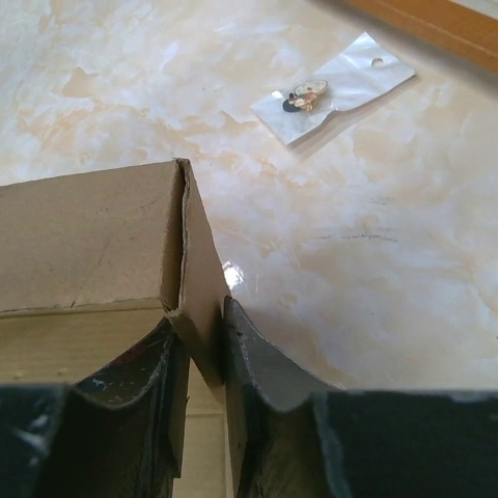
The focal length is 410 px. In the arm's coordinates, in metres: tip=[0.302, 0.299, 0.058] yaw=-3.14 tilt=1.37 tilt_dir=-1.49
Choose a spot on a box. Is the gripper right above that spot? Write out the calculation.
Box: at (32, 280)
Going straight down, the gripper lands at: (207, 307)
Offset right in the image ≈ -0.026 m
Offset up in the image ≈ -0.011 m, after correcting for the viewing angle (in raw pixels, the point is above the landing spot)
Image right, in the arm's axes = (cos(yaw), sin(yaw)) = (cos(-3.14), sin(-3.14)) = (-1.000, -0.002)
Image up, in the arm's axes = (-sin(yaw), cos(yaw)) = (0.002, -1.000)
Move = offset right × image right + offset up × image up = -0.026 × (-1.000, -0.002) + (-0.011) × (0.002, -1.000) = (0.026, 0.011) m
Target = tip + move = (0.302, 0.299) + (0.026, 0.011) = (0.328, 0.310) m
Length of the move = √(0.026² + 0.011²) = 0.028 m
Lined up (within 0.02 m)? 0.028 ≥ 0.02, so no
